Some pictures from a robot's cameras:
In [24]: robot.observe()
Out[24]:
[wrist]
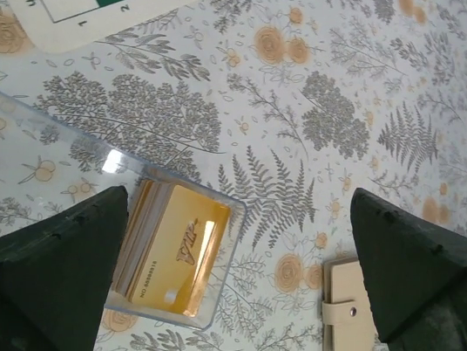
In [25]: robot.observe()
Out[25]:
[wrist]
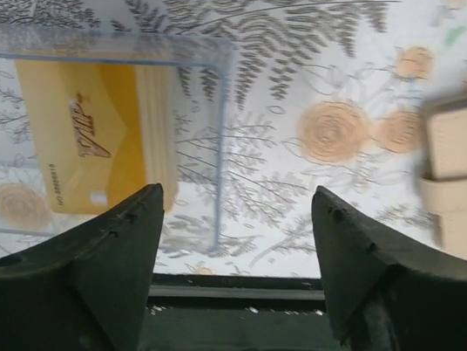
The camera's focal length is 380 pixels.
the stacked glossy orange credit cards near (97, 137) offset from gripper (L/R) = 2.6 inches left
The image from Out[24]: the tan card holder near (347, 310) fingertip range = 12.9 inches
